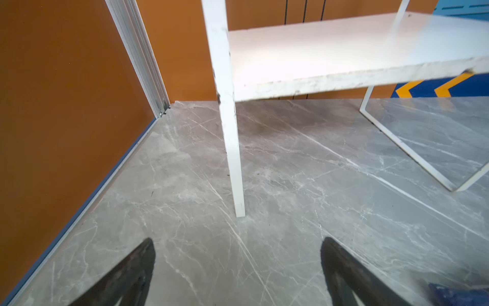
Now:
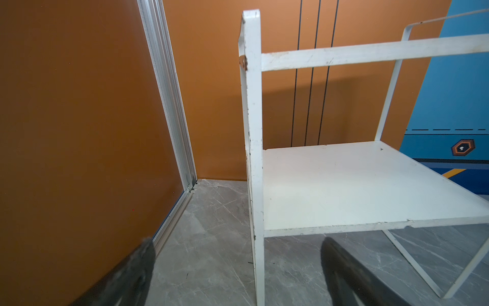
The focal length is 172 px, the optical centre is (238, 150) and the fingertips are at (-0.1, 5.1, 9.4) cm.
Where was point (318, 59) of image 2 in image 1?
out of view
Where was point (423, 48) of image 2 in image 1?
out of view
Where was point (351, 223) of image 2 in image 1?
[379, 67]
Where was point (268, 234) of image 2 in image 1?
[242, 98]
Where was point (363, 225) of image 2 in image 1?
[398, 70]
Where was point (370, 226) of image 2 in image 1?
[409, 71]
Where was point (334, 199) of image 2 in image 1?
[348, 54]
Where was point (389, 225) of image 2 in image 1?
[441, 67]
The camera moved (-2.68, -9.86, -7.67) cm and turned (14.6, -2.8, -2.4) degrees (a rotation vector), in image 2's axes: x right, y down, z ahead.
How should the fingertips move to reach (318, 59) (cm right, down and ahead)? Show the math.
In image 1: out of view, so can't triangulate
Estimated depth ≈ 12.5 cm
Right of the camera ≈ 5.8 cm
Down from the camera ≈ -6.2 cm
From the fingertips = (right, down, depth) − fingertips = (5.8, -6.2, 12.5) − (-0.1, 5.1, 9.4) = (5.9, -11.3, 3.1) cm
Is that point where the fingertips would close? no
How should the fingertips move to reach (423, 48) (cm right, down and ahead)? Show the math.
In image 1: out of view, so can't triangulate
Estimated depth ≈ 12.3 cm
Right of the camera ≈ 13.3 cm
Down from the camera ≈ -6.8 cm
From the fingertips = (right, down, depth) − fingertips = (13.3, -6.8, 12.3) − (-0.1, 5.1, 9.4) = (13.4, -11.9, 2.9) cm
Is that point where the fingertips would close? no
